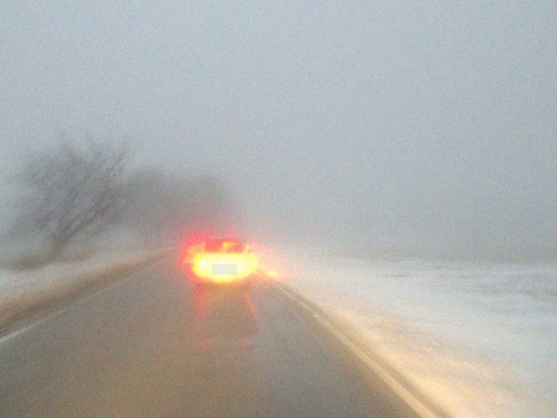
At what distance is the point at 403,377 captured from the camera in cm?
769

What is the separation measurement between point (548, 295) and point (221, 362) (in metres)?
15.8

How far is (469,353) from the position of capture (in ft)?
32.3

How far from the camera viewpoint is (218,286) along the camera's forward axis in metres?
20.8

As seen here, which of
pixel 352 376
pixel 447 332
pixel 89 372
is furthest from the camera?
pixel 447 332

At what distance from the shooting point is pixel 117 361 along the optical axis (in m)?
8.75

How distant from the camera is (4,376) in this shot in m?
7.80

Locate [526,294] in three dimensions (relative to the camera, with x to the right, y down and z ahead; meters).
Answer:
(7.42, 2.46, 22.23)

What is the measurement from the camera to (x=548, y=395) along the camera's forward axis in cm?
738

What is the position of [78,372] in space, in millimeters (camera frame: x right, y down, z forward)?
(-2186, 1700, 7984)

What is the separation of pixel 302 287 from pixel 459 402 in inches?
553

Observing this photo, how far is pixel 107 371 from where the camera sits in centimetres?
812

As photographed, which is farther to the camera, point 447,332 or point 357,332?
point 447,332

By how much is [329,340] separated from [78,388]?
4.22 m

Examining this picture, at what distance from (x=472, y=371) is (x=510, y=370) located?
0.58 m

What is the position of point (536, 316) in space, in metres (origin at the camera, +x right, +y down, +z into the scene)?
(5.55, 2.20, 16.02)

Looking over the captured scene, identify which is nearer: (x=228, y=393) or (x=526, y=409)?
(x=526, y=409)

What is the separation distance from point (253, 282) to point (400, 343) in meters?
10.9

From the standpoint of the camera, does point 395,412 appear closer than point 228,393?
Yes

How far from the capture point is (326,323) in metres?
12.4

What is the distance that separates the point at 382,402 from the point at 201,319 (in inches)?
279

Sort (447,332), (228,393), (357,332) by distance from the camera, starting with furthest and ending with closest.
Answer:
(447,332)
(357,332)
(228,393)

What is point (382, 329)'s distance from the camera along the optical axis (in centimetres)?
1174
